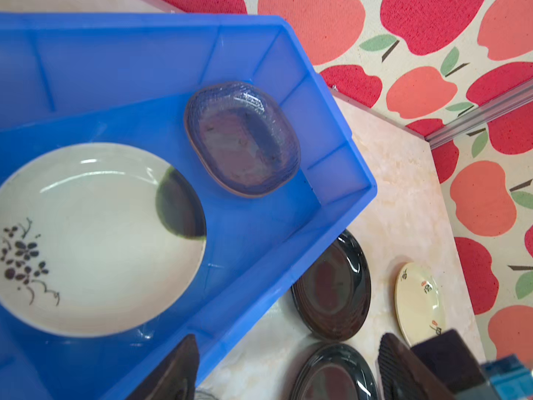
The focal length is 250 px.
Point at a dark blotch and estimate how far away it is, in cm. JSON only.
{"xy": [180, 206], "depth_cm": 25.5}
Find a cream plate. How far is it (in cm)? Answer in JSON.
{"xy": [419, 300], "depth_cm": 47.1}
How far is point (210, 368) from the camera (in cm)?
16.0
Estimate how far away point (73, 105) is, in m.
0.227
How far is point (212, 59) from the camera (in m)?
0.287
